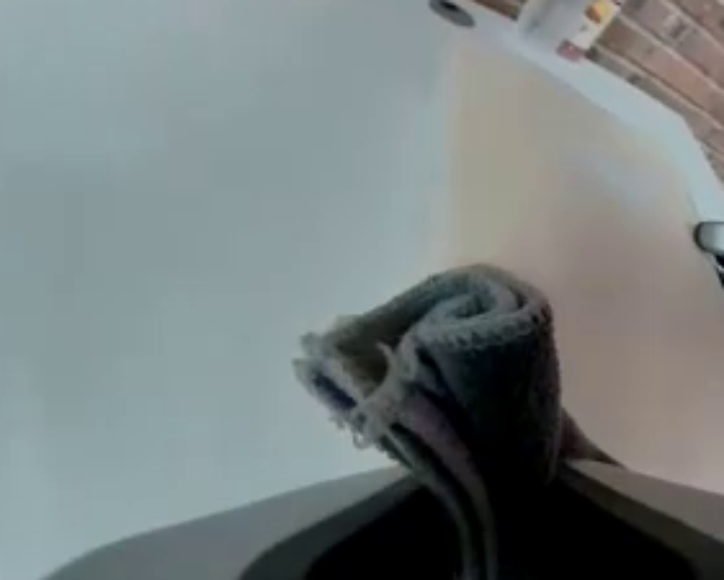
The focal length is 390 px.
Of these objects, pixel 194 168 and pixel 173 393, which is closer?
pixel 173 393

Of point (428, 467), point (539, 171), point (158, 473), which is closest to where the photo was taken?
point (428, 467)

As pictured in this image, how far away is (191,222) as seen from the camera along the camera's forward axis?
21.9 centimetres

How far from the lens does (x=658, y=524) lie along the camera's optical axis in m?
0.051

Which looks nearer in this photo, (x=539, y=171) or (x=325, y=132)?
(x=539, y=171)

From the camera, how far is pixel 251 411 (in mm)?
188

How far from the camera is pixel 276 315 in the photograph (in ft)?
0.686

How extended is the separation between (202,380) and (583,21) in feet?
1.816

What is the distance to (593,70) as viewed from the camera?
45.2 cm

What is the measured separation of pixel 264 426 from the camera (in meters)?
0.186

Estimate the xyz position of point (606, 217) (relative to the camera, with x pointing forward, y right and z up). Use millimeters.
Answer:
(210, 152, 47)

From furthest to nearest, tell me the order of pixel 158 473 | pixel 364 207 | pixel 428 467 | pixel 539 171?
1. pixel 364 207
2. pixel 539 171
3. pixel 158 473
4. pixel 428 467

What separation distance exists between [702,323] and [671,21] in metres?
0.537

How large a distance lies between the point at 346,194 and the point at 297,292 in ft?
0.240

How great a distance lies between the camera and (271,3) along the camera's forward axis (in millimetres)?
319

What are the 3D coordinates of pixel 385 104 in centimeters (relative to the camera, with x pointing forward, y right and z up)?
(29.3, 1.2, 14.6)

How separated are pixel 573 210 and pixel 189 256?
21.7 centimetres

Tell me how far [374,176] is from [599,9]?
405mm

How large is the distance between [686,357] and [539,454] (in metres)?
0.178

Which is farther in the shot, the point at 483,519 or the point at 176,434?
the point at 176,434

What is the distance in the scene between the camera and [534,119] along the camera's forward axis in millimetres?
236

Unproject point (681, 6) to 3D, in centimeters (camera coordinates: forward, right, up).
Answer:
(36.3, 43.8, 43.6)

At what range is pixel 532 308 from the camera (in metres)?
0.078
